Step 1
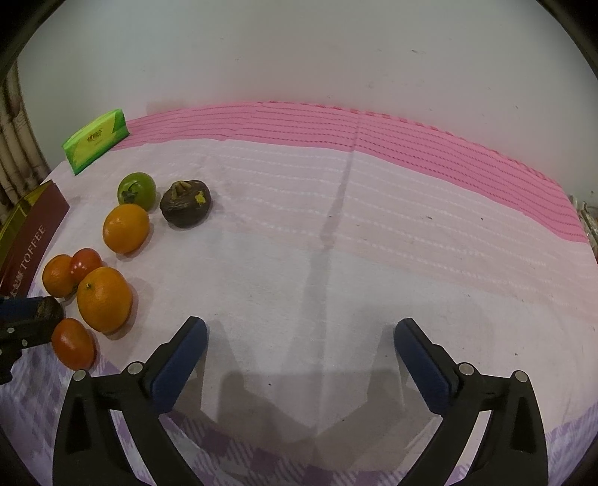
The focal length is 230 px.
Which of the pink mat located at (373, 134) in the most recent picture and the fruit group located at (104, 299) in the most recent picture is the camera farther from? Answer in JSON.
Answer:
{"estimate": "pink mat"}
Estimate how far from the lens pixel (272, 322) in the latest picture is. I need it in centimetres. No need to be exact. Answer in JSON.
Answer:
{"estimate_cm": 12}
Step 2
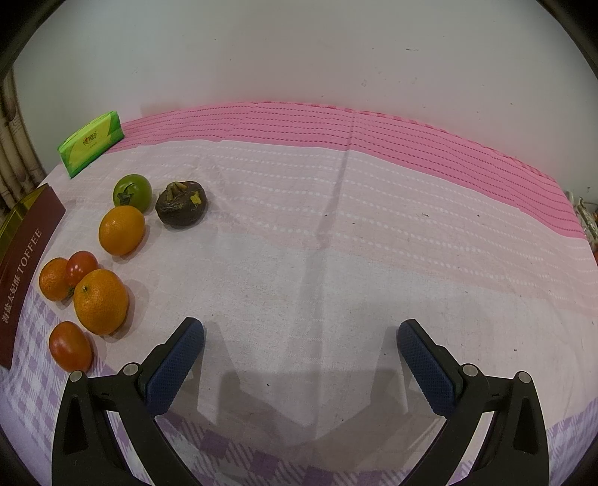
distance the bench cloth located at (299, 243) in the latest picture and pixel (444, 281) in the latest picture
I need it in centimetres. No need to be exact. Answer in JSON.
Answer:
{"estimate_cm": 10}
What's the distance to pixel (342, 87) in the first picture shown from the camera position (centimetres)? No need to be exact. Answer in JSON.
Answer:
{"estimate_cm": 28}
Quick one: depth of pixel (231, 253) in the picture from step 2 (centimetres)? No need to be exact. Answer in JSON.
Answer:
{"estimate_cm": 14}
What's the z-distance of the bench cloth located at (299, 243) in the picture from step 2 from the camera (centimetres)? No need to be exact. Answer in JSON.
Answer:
{"estimate_cm": 15}
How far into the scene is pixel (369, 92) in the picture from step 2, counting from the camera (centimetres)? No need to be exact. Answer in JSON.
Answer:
{"estimate_cm": 28}
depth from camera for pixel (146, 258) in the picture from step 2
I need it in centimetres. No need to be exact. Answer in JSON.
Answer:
{"estimate_cm": 14}
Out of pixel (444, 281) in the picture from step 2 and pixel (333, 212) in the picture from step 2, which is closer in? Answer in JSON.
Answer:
{"estimate": "pixel (444, 281) in the picture from step 2"}
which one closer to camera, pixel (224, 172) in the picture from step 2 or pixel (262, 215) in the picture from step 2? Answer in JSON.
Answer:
{"estimate": "pixel (262, 215) in the picture from step 2"}
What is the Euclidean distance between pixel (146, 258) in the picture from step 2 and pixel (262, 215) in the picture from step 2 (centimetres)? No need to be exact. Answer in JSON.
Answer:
{"estimate_cm": 9}
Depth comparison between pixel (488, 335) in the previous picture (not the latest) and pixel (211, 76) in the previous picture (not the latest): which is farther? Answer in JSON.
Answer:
{"estimate": "pixel (211, 76) in the previous picture (not the latest)"}
